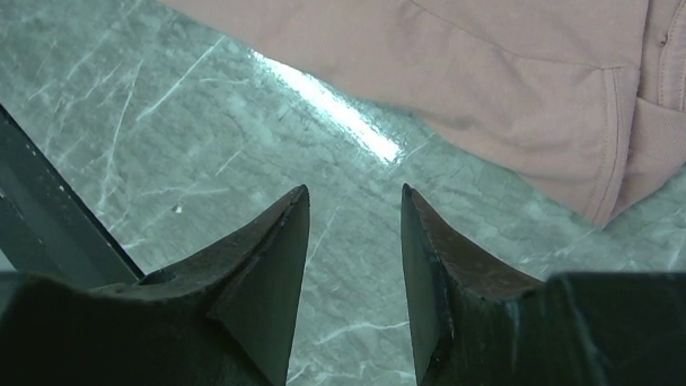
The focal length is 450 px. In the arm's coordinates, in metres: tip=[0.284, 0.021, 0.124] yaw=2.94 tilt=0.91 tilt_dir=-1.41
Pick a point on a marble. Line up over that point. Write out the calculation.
Marble: pixel (177, 131)
Going straight down, the gripper lands at: (446, 166)
Gap right in the picture ≈ -0.211 m
Gap up in the picture ≈ 0.018 m
Picture right, in the arm's axes = (cos(yaw), sin(yaw)) = (cos(2.94), sin(2.94)) = (-0.980, 0.200)
Picture up, in the arm's axes = (-sin(yaw), cos(yaw)) = (-0.200, -0.980)
Move = gap right × picture right + gap up × picture up = -0.211 × (-0.980, 0.200) + 0.018 × (-0.200, -0.980) = (0.203, -0.060) m
Target = tip + move = (0.284, 0.021) + (0.203, -0.060) = (0.487, -0.039) m
Length of the move = √(0.203² + (-0.060)²) = 0.212 m
Already lined up (within 0.02 m)? 0.212 ≥ 0.02, so no
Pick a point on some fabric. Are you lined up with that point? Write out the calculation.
Fabric: pixel (516, 9)
Going straight down, the gripper lands at: (446, 166)
Gap right in the picture ≈ 0.038 m
Gap up in the picture ≈ 0.083 m
Picture right, in the arm's axes = (cos(yaw), sin(yaw)) = (cos(2.94), sin(2.94)) = (-0.980, 0.200)
Picture up, in the arm's axes = (-sin(yaw), cos(yaw)) = (-0.200, -0.980)
Move = gap right × picture right + gap up × picture up = 0.038 × (-0.980, 0.200) + 0.083 × (-0.200, -0.980) = (-0.054, -0.074) m
Target = tip + move = (0.284, 0.021) + (-0.054, -0.074) = (0.230, -0.053) m
Length of the move = √((-0.054)² + (-0.074)²) = 0.092 m
Lined up (within 0.02 m)? 0.092 ≥ 0.02, so no
